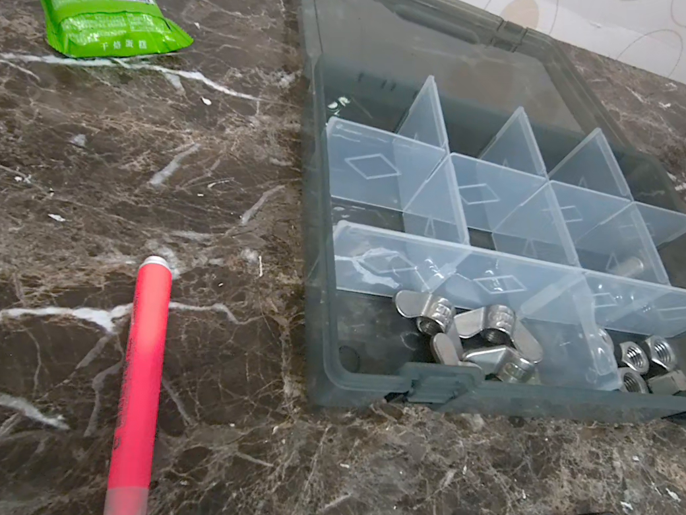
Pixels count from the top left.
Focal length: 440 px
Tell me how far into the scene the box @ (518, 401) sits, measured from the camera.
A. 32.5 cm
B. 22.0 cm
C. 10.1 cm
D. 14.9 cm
B
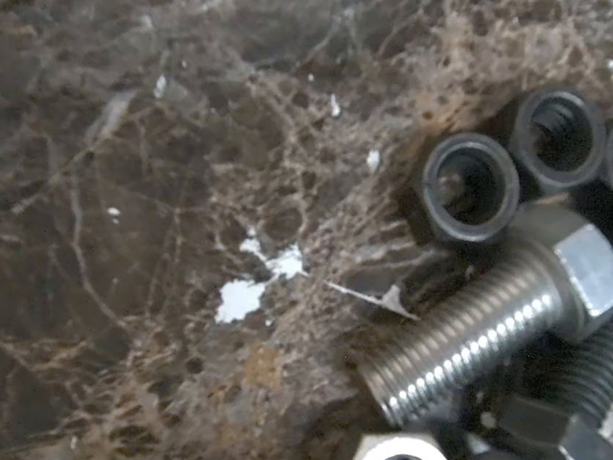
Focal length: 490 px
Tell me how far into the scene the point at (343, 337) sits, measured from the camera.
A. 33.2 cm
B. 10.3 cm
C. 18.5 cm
B
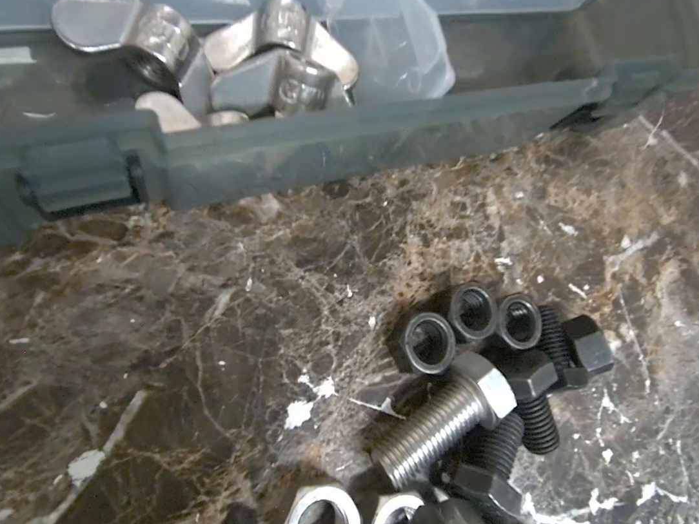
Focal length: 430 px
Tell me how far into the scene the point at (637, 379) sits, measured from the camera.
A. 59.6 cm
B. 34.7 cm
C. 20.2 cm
C
